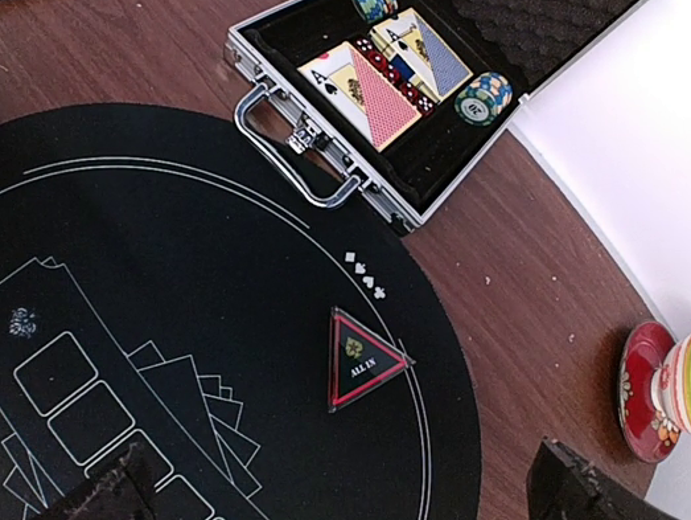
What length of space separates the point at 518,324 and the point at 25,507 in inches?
15.17

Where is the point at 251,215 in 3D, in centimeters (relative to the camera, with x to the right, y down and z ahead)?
(-6.3, -3.0, 29.6)

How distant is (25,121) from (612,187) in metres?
0.548

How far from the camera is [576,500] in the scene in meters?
0.075

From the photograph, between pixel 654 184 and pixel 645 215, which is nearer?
pixel 654 184

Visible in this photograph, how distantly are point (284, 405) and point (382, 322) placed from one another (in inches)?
3.54

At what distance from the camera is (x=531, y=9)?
0.336 m

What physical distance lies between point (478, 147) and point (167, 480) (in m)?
0.339

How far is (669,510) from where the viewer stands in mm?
376

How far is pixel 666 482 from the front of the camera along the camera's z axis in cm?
39.0

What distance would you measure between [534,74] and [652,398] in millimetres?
372

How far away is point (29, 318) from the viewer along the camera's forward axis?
0.723 ft

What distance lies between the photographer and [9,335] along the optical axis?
0.212 meters

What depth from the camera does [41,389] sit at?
21.2 centimetres

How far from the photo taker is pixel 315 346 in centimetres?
28.6

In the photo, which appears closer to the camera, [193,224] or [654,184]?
[193,224]

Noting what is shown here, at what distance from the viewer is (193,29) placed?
1.058 ft

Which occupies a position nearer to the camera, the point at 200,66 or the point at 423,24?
the point at 200,66

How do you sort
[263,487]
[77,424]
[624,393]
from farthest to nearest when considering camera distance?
[624,393] → [263,487] → [77,424]

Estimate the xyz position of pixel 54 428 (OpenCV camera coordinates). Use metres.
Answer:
(-0.167, 0.099, 0.209)

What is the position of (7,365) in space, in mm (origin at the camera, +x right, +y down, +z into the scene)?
(-198, 65, 207)

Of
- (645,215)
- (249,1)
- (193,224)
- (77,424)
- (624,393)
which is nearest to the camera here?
(77,424)

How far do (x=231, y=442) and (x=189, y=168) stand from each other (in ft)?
0.589
